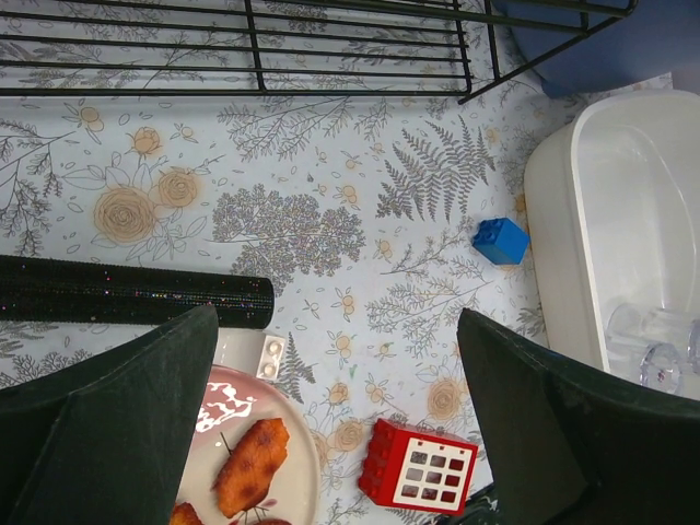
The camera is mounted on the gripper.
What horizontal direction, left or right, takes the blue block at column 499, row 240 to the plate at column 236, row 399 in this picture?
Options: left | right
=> left
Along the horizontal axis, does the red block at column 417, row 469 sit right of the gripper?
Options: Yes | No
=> Yes
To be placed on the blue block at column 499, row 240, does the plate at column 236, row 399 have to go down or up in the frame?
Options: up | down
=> up
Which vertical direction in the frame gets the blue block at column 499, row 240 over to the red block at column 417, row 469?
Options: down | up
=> down
